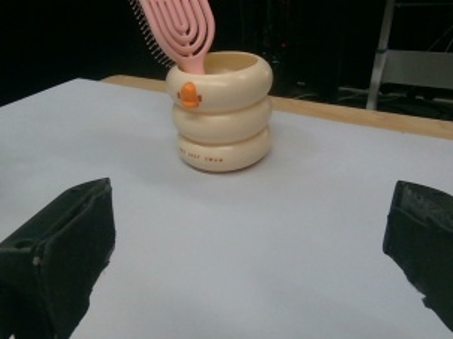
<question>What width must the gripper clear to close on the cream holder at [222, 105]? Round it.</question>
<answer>0.10 meters</answer>
